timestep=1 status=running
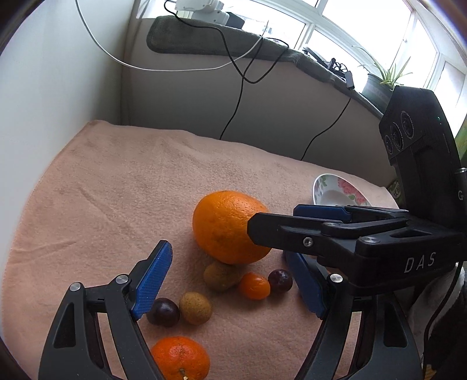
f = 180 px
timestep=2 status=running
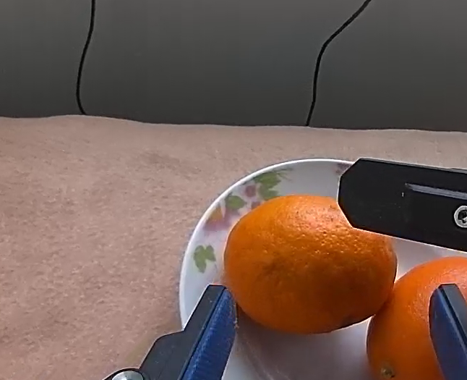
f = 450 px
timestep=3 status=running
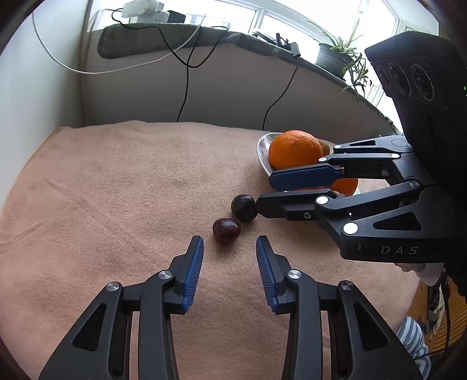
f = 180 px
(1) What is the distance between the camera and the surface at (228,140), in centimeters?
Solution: 27.9 centimetres
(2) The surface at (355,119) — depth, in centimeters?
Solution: 57.4 centimetres
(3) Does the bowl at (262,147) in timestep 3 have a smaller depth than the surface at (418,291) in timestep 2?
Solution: no
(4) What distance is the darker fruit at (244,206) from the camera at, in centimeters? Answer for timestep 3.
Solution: 17.0 centimetres
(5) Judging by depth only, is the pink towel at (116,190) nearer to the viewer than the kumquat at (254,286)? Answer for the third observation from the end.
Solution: no
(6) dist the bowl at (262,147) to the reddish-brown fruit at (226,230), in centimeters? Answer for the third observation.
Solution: 13.8 centimetres
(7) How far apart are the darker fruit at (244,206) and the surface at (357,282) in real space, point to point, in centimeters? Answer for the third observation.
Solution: 16.3 centimetres
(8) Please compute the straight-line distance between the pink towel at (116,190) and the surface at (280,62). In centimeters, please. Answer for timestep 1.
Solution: 37.7 centimetres
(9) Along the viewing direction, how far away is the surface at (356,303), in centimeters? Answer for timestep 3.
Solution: 5.1 centimetres
